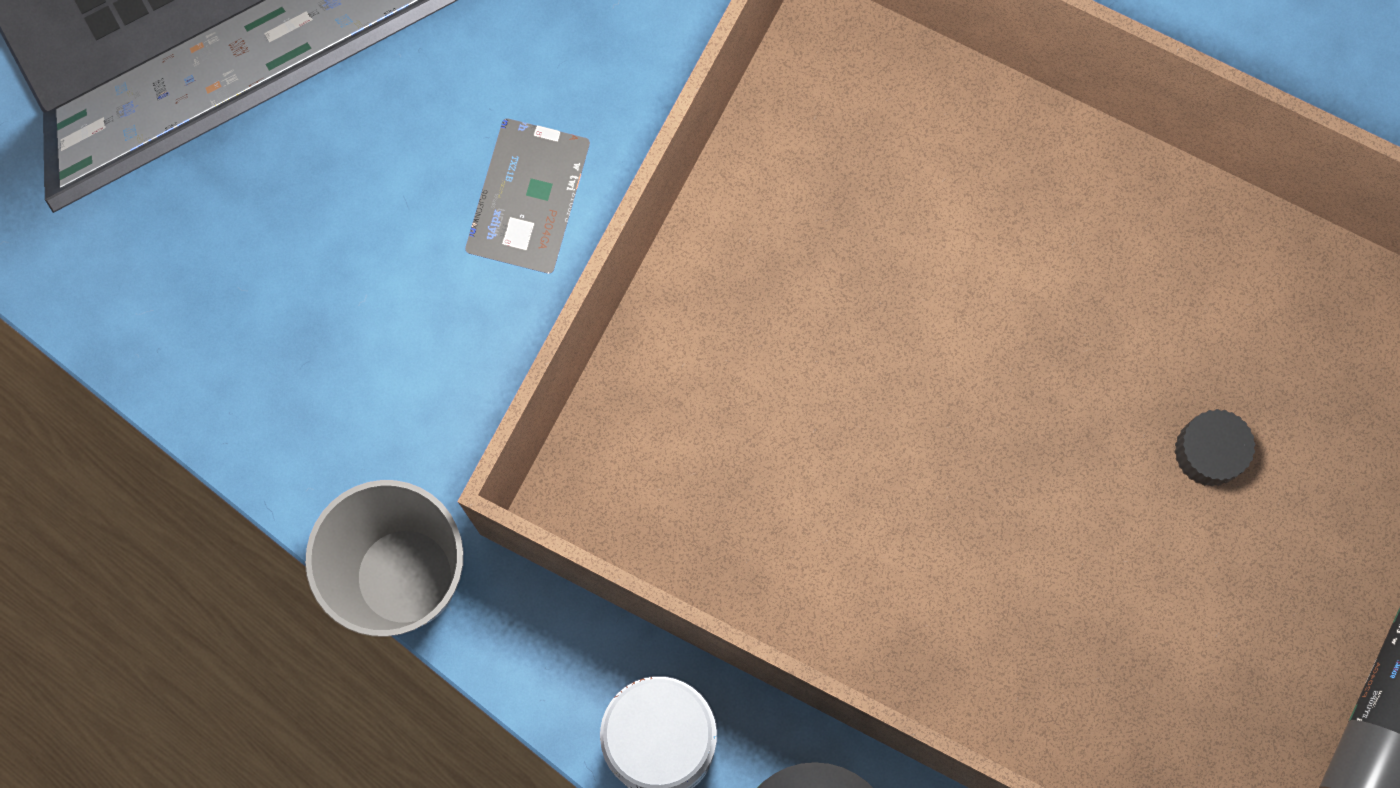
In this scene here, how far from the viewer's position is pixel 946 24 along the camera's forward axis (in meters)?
1.263

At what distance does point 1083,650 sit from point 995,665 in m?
0.051

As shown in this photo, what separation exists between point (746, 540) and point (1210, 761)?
286 millimetres

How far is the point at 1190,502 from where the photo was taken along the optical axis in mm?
1221

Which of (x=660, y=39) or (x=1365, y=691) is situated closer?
(x=1365, y=691)

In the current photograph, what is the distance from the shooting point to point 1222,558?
1.215 metres

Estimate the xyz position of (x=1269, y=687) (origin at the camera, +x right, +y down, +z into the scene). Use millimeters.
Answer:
(320, 165, 1200)

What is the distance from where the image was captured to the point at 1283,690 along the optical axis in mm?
1199

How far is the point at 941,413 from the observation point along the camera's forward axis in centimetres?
123.2

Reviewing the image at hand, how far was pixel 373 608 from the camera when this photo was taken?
1207 millimetres

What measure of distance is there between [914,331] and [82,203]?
495mm

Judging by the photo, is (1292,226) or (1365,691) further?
(1292,226)

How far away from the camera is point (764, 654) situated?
1086 mm

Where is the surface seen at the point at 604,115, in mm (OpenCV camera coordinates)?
(-57, -166, 1272)

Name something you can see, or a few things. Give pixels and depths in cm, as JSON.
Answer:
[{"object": "card", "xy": [527, 196], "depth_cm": 126.1}, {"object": "jar", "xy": [658, 734], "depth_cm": 108.1}]

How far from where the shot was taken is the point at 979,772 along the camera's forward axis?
3.540ft

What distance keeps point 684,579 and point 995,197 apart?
11.45 inches
